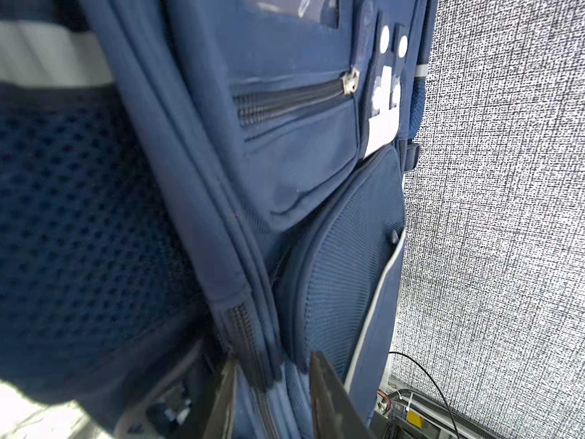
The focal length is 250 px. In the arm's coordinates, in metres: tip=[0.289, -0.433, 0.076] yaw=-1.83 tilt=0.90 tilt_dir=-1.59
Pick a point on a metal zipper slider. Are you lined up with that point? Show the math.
Metal zipper slider: at (351, 78)
Spot straight below the gripper: (265, 359)
Error right in the image: about 0.067 m
Error up in the image: about 0.104 m
Image right, in the arm's axes = (cos(yaw), sin(yaw)) = (cos(-1.83), sin(-1.83)) = (-0.256, -0.967)
Image up, in the arm's axes = (-sin(yaw), cos(yaw)) = (0.967, -0.256)
Move = error right * image right + error up * image up = 0.067 * (-0.256, -0.967) + 0.104 * (0.967, -0.256) = (0.083, -0.091) m
Goal = tip + move = (0.289, -0.433) + (0.083, -0.091) = (0.372, -0.524) m
Length of the move = sqrt(0.083^2 + (-0.091)^2) = 0.123 m
Lined up (within 0.02 m)? 0.123 >= 0.02, so no
